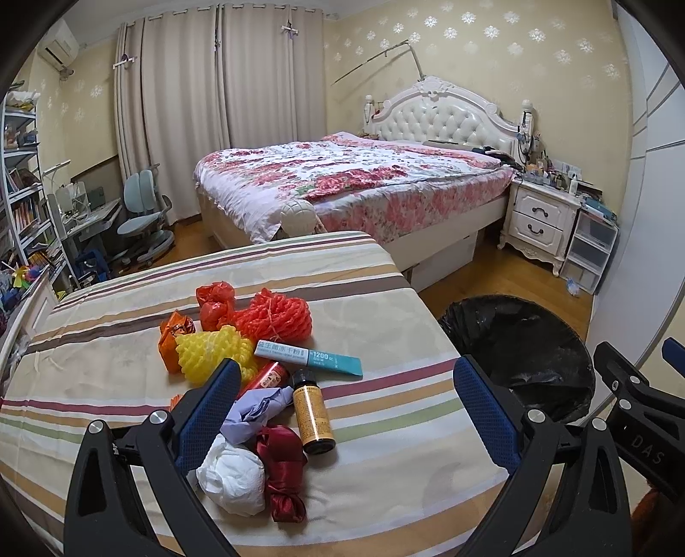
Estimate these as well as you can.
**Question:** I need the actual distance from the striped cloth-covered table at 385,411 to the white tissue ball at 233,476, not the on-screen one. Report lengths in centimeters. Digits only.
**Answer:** 13

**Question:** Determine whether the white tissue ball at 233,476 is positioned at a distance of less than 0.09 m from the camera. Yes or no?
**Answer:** no

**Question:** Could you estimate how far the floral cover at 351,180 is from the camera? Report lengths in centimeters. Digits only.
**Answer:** 79

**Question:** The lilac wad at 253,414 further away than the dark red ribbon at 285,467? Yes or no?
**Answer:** yes

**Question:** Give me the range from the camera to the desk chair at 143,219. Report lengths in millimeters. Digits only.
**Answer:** 1708

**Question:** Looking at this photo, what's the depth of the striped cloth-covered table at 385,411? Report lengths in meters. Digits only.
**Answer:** 0.19

